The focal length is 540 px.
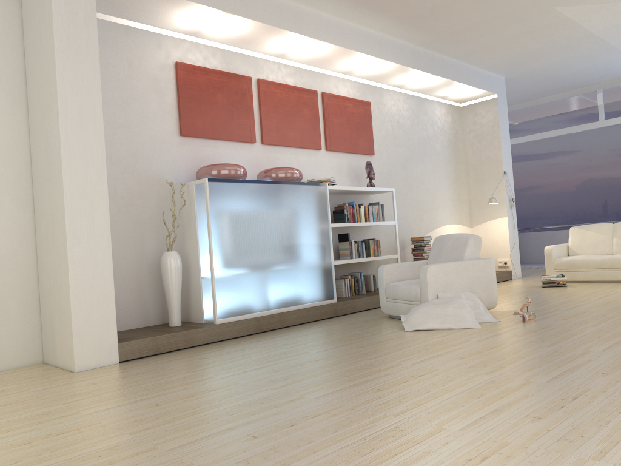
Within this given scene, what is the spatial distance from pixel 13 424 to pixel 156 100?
3.59 meters

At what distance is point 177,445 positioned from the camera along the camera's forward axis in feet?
7.86

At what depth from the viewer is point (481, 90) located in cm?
903

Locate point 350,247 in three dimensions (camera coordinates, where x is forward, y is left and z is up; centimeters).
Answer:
(692, -52, -19)

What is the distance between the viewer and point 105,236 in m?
4.38

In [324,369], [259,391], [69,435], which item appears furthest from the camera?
[324,369]

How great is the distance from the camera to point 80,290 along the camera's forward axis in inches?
166

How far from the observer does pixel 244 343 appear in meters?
4.88

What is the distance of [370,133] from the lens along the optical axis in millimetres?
7913

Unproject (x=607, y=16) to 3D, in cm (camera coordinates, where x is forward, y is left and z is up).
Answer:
(714, -395, 287)

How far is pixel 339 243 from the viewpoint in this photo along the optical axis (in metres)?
7.02

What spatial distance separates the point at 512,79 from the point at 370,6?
15.0 ft

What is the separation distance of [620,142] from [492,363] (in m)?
14.4

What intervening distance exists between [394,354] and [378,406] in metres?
1.25

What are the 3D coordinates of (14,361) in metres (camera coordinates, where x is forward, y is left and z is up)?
(4.50, 2.48, -1.08)

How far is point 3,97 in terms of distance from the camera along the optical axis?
180 inches

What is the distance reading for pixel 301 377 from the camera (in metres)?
3.48

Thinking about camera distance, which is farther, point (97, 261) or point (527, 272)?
point (527, 272)

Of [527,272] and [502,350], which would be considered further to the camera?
[527,272]

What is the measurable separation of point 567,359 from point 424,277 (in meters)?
1.86

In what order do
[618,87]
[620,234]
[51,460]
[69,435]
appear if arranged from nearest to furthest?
[51,460] → [69,435] → [620,234] → [618,87]

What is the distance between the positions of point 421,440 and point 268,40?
16.8ft
